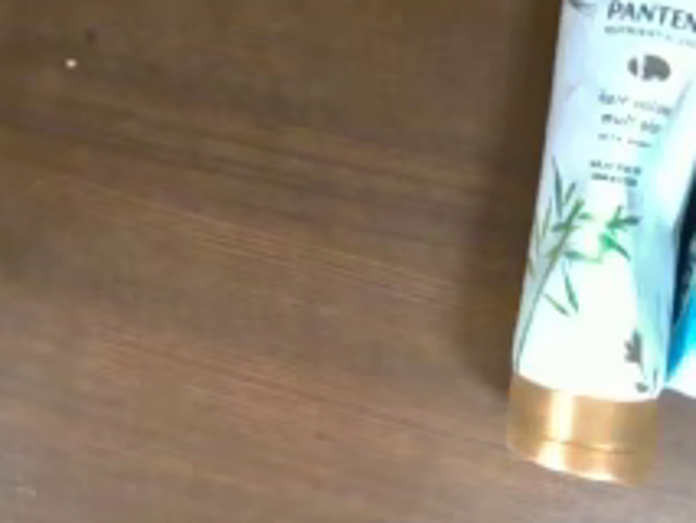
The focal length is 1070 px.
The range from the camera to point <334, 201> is 37.1 centimeters.
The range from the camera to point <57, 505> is 39.5 centimeters.
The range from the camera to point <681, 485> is 39.3 centimeters.
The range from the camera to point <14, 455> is 39.1 centimeters.
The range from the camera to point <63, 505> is 39.5 centimeters.
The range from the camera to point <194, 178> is 36.9 centimeters.
